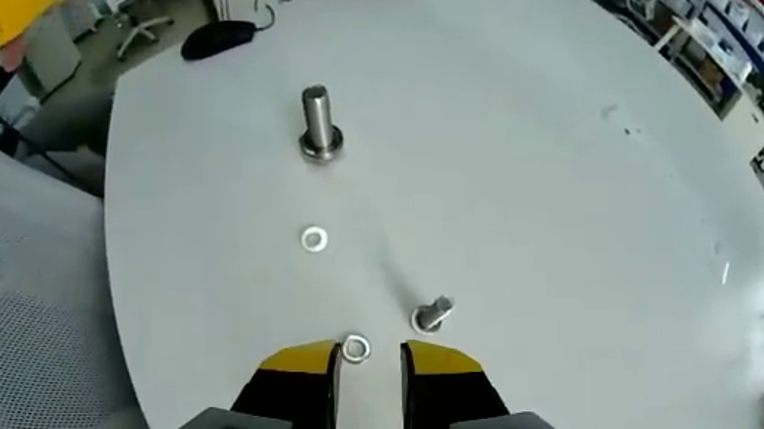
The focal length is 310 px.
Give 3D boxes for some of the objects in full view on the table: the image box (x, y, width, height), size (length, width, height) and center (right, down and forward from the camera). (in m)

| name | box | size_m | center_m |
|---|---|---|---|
| silver metal bolt | [411, 296, 44, 39] | [0.019, 0.013, 0.063] | [0.030, 0.058, 0.171] |
| silver metal bolt | [299, 85, 44, 78] | [0.034, 0.025, 0.068] | [-0.047, -0.064, 0.229] |

